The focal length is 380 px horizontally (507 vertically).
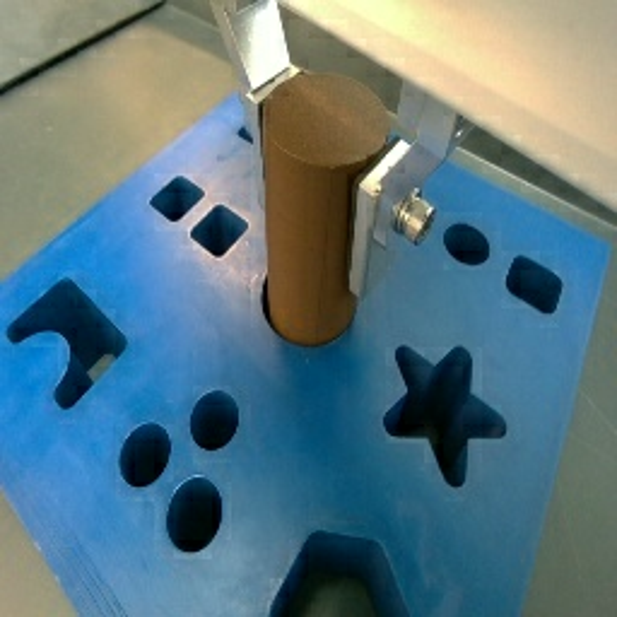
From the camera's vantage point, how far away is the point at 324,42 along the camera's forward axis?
34.6 cm

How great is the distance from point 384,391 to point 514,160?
22.1cm

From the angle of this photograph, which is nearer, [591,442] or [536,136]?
[536,136]

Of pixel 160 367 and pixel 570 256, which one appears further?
pixel 570 256

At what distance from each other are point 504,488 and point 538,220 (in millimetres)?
117

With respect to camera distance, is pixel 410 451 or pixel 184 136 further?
pixel 184 136

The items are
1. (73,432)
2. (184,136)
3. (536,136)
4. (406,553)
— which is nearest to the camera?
(536,136)

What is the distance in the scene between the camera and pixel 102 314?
0.17 meters

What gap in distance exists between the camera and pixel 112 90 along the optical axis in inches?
14.01

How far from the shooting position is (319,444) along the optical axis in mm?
139

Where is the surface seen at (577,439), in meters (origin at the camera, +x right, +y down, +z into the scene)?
(0.144, 0.052, 0.195)

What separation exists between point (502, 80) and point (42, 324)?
0.20 m

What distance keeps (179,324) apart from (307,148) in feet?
0.30

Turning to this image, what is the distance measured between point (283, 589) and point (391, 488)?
0.04 metres

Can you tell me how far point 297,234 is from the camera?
12.1cm

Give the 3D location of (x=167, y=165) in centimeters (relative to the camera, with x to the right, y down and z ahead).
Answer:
(-7.9, -6.3, 22.0)

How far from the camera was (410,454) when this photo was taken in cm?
13.7

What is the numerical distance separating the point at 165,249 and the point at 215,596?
12.2 centimetres

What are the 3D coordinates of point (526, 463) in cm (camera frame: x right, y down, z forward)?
(8.2, 4.2, 13.5)

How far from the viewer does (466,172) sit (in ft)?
0.71

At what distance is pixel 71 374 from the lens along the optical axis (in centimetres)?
15.8

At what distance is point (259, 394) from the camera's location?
0.15m

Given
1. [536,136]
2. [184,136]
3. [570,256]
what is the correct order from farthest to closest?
[184,136], [570,256], [536,136]
